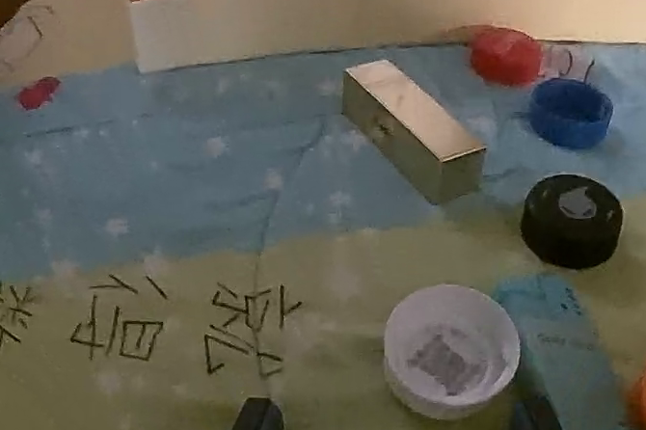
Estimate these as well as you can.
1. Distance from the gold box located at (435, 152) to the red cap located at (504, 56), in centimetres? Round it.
~8 cm.
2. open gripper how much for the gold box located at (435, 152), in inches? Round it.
~1 in.
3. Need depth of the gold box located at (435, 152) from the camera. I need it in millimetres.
~175 mm.
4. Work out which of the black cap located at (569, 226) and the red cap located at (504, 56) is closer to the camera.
The black cap.
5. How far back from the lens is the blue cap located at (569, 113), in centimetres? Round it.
~21 cm.
